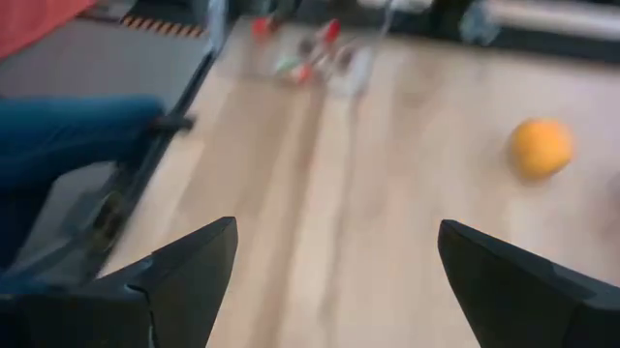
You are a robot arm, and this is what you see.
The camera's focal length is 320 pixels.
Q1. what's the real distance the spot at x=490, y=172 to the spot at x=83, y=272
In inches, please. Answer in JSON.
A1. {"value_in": 18.7}

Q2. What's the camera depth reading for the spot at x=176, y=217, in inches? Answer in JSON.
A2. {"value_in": 13.7}

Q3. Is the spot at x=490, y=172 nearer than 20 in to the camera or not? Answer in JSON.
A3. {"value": true}

